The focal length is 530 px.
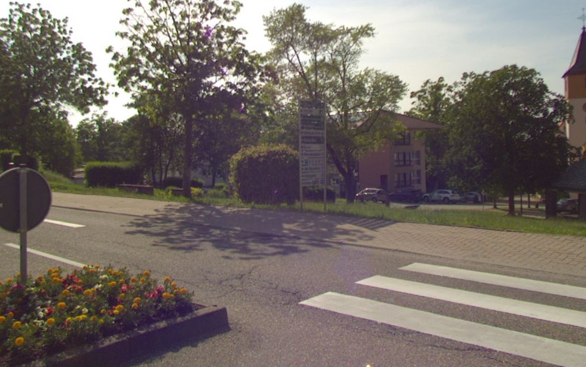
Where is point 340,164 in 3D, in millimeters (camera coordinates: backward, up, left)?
(-42374, 1447, -3732)

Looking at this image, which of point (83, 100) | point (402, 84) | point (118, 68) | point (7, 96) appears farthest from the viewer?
point (402, 84)

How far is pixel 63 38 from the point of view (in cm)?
3538

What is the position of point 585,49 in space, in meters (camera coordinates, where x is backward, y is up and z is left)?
(-80.23, 19.15, -42.90)

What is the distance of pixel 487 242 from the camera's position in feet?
28.7

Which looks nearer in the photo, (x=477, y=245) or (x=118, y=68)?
(x=477, y=245)

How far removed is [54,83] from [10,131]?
3.88 metres

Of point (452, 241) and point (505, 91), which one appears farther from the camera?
point (505, 91)

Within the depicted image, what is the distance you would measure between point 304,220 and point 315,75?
112 ft

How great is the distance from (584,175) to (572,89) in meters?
50.2

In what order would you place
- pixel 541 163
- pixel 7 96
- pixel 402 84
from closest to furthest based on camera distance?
pixel 7 96, pixel 541 163, pixel 402 84

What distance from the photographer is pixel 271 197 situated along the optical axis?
17.2m

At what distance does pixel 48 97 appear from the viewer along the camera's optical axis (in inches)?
1299

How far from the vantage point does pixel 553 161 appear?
3682cm

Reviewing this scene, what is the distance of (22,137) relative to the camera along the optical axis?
102ft

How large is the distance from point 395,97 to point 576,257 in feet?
121

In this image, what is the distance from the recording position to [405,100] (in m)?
43.7

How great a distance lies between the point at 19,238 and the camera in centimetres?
984

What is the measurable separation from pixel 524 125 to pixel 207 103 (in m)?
31.2

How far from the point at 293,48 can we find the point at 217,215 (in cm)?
3474

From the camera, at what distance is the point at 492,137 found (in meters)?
38.4

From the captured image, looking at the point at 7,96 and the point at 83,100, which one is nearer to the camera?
the point at 7,96

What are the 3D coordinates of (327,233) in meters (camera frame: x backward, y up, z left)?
(-10.15, -0.89, -0.64)
